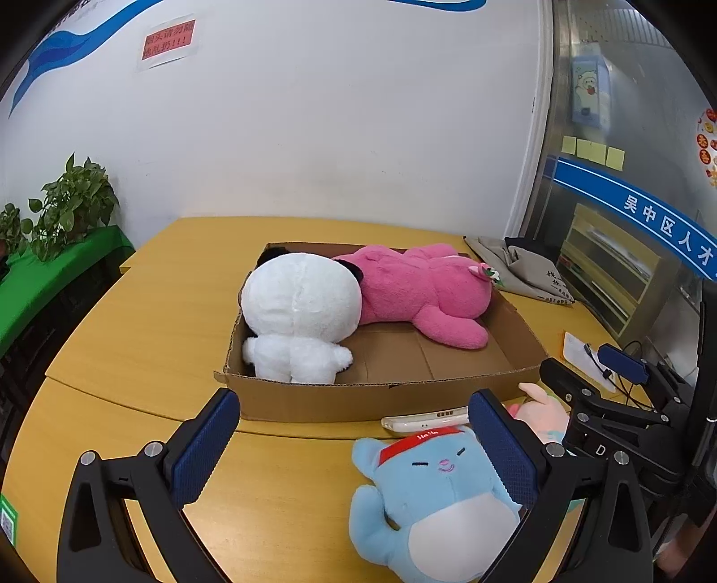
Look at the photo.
- I'd like to know which is nearer the camera: the white phone near x=426, y=419 or the spot at x=227, y=303.
= white phone near x=426, y=419
- Which is nearer to us in this shot, the white panda plush near x=300, y=313 or the spot at x=434, y=372?
= white panda plush near x=300, y=313
- Depth order question: does the pink pig plush near x=540, y=413 come after the blue plush near x=430, y=502 going away from the camera? Yes or no?
= yes
- Tell me the distance from the viewpoint to the shallow cardboard box near x=350, y=399. Measure in cm. Number only.
= 27.8
- what is distance of the spot at x=199, y=393 to the camera
Measure in cm. Number only.
= 31.4
